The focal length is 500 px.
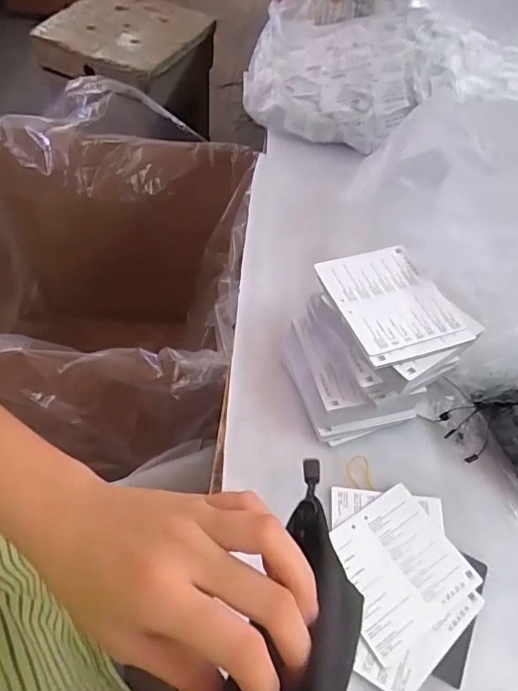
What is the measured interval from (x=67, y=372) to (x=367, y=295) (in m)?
0.431

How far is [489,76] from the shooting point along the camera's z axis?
0.634 m

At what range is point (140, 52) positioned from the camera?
1429mm

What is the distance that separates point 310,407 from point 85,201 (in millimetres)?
698

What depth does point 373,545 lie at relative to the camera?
1.233ft

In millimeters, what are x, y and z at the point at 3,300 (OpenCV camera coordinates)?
(-529, -93, 1022)

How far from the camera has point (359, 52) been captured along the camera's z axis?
0.664 m

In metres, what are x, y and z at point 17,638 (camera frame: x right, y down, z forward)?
(-0.143, 0.174, 0.288)

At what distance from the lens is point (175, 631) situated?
181mm

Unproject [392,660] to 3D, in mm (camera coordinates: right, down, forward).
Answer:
(90, 213, 331)

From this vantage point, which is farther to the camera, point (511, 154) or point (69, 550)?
point (511, 154)

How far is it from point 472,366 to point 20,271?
2.965ft

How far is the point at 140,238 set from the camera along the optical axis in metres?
0.982

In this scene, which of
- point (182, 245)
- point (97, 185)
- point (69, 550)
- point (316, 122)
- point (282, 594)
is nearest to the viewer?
point (282, 594)

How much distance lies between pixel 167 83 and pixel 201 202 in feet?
3.010

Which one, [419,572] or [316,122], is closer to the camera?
[419,572]

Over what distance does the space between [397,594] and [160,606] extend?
237 millimetres

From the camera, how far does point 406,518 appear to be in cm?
38.8

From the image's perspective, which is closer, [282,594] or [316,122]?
[282,594]

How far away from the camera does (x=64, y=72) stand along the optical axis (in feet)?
5.091

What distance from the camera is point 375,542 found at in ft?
1.238

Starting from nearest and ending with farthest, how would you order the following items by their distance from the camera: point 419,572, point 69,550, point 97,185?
point 69,550, point 419,572, point 97,185

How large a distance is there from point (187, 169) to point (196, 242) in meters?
0.138
